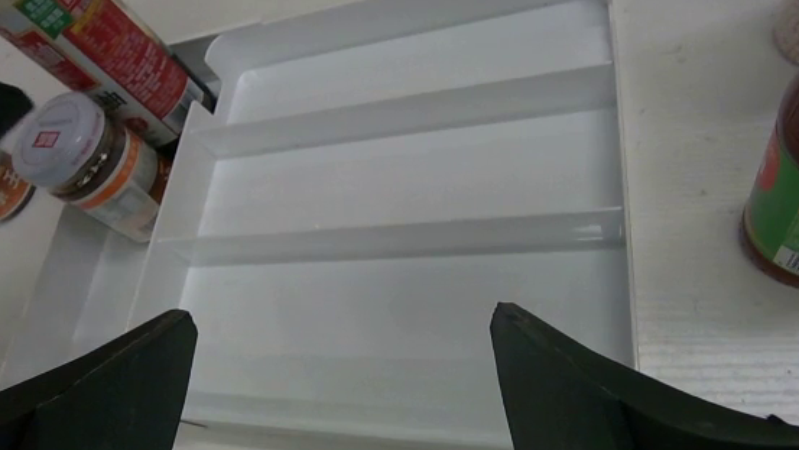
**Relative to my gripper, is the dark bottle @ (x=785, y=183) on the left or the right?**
Right

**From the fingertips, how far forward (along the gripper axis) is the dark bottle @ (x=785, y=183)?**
54 millimetres

